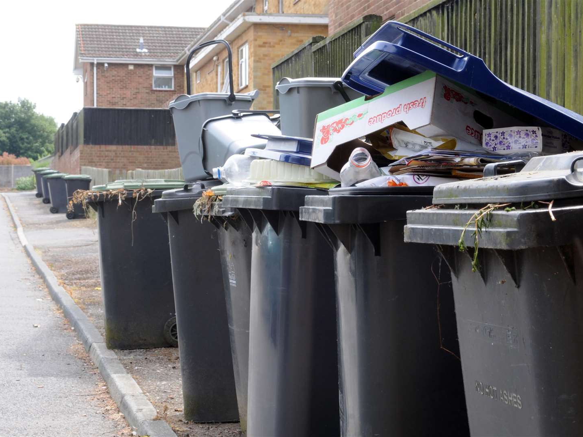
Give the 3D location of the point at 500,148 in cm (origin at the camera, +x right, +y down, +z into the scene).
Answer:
(86, -29, 313)

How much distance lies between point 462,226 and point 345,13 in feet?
37.6

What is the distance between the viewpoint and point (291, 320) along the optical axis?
11.5ft

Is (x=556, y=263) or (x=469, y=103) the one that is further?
(x=469, y=103)

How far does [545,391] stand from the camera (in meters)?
1.97

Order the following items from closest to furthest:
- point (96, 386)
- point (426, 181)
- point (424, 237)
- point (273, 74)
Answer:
1. point (424, 237)
2. point (426, 181)
3. point (96, 386)
4. point (273, 74)

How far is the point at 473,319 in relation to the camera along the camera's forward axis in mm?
2249

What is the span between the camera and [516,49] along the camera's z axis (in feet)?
20.7

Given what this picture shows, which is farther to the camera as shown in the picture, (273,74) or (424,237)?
(273,74)

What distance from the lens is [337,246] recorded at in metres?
2.97

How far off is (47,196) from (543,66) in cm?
2459

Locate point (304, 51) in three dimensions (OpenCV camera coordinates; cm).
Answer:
(20, -268, 1224)

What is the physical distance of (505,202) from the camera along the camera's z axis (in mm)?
2034

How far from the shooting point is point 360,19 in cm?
982

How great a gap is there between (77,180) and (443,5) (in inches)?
727

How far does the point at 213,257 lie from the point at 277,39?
17.2m

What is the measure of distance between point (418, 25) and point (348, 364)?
6.08m

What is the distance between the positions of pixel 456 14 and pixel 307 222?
182 inches

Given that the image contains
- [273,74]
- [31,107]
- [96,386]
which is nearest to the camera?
[96,386]

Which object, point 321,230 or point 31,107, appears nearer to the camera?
point 321,230

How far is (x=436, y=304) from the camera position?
9.11ft

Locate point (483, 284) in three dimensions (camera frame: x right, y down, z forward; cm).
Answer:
(55, 19, 218)

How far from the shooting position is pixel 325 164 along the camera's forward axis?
3.55 metres
